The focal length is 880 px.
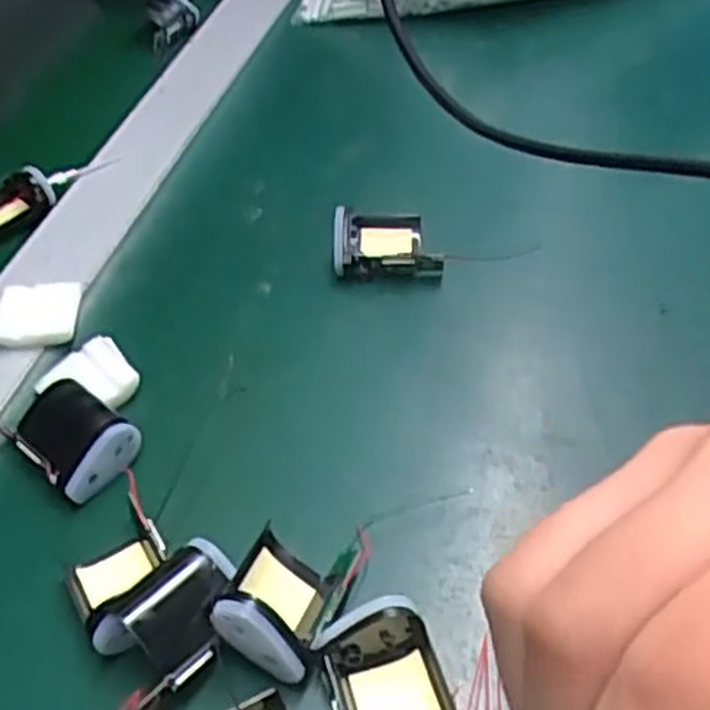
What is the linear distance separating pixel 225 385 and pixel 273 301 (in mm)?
54

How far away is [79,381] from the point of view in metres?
0.376

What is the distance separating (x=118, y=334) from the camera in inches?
15.67

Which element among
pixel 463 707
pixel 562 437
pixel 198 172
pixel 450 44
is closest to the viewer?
pixel 463 707

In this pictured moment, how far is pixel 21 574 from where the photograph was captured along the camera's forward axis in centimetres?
32.0

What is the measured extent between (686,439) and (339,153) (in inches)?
16.22

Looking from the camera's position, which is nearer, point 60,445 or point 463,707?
point 463,707

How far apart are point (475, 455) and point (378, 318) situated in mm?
89

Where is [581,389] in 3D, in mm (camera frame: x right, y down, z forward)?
(99, 15, 389)

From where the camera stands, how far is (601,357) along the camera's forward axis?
0.408m

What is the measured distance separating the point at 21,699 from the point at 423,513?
0.153 metres

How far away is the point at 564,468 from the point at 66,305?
9.16 inches

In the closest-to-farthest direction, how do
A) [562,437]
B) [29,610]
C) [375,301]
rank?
[29,610]
[562,437]
[375,301]

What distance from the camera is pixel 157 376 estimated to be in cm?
38.5

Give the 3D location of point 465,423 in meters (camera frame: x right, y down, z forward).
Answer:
(0.045, 0.028, 0.360)

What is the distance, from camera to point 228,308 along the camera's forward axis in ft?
1.357

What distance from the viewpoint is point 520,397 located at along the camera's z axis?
37.4cm

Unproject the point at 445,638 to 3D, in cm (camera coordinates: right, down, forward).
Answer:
(3.0, 9.5, 29.8)

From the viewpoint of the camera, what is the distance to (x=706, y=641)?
0.368ft

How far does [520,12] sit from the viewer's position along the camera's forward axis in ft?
2.042

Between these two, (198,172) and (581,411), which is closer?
(581,411)

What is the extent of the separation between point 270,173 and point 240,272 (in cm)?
8.7

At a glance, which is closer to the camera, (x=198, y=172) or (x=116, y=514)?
(x=116, y=514)
